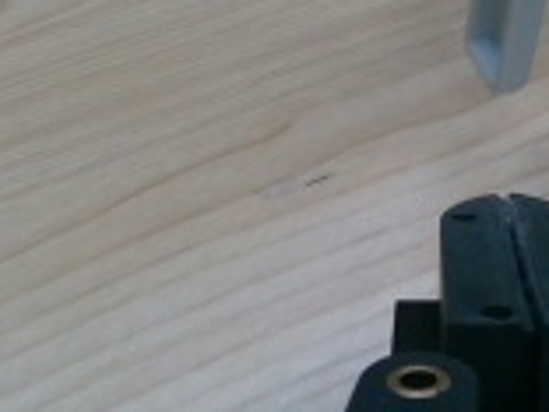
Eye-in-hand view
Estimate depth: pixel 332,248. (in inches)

About 6.7 inches from the camera.

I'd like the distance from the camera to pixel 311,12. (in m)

The depth is 0.232 meters.

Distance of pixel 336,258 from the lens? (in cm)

The camera is 16.8 centimeters from pixel 336,258.

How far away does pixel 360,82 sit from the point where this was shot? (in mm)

Depth: 208 millimeters.

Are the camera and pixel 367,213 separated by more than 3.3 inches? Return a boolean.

true

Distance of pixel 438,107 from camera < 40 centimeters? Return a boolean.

true

